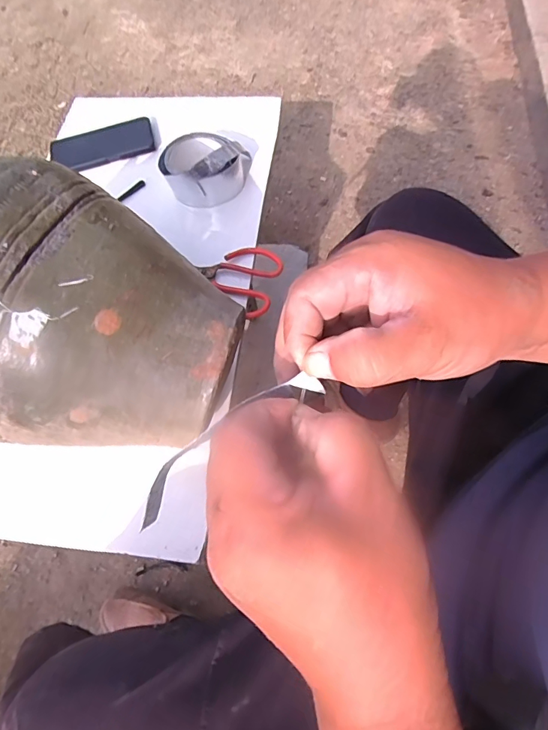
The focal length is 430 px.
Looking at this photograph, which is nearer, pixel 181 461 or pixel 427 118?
pixel 181 461

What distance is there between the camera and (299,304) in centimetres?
20.6

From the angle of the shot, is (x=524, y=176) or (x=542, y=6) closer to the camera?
(x=524, y=176)

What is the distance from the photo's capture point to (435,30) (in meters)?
1.35

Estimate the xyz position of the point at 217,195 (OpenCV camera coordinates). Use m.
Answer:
(-0.081, -0.247, 0.618)

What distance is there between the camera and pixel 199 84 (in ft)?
4.41

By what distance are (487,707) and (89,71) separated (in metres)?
1.79

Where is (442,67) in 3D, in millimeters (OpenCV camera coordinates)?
(498, -882, 1264)

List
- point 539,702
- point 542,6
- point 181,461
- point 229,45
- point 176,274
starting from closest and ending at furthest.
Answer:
point 539,702 < point 176,274 < point 181,461 < point 542,6 < point 229,45

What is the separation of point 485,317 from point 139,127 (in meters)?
0.69

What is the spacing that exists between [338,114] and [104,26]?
3.165 ft

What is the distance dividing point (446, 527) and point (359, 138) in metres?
1.11

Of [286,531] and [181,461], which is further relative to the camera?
[181,461]

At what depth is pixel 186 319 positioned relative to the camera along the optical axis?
0.34 meters

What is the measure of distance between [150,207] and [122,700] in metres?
0.60

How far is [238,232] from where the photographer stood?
0.63 m

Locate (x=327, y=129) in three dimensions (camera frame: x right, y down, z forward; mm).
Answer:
(148, -658, 1189)

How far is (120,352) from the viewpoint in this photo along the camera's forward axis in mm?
317

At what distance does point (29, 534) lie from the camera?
433mm

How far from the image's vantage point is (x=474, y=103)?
1.20 meters

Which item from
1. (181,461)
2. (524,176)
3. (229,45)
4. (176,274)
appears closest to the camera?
(176,274)

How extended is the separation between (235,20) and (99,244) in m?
1.57

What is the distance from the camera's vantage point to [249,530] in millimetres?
151
